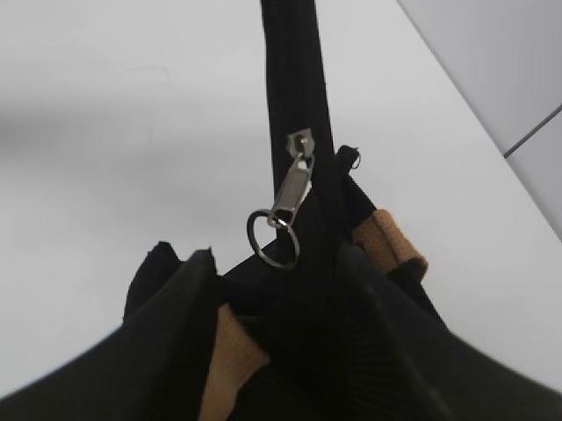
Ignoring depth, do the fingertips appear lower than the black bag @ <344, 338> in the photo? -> No.
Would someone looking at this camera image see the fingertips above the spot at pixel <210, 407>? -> Yes.
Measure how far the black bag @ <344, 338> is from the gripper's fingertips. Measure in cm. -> 2.3 centimetres.
